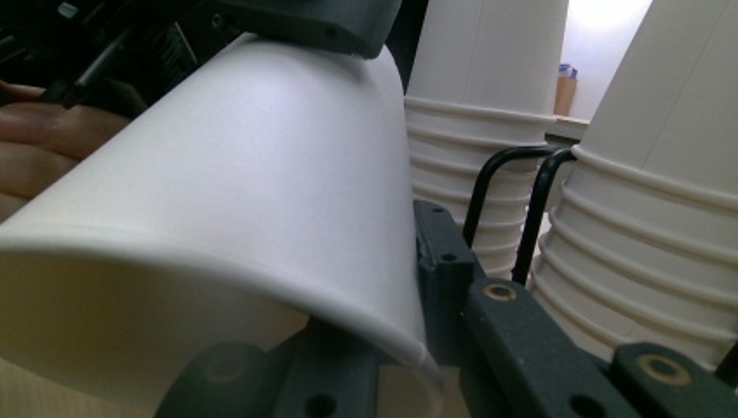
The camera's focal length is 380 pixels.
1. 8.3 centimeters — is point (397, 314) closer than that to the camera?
Yes
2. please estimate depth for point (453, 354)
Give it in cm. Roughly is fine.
I'd estimate 8 centimeters.
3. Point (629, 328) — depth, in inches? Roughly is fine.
5 inches from the camera.
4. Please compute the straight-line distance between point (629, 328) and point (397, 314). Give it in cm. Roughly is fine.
roughly 12 centimeters
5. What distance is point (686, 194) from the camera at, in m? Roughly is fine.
I'd estimate 0.12 meters.
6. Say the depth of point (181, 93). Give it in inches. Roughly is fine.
Close to 3 inches.
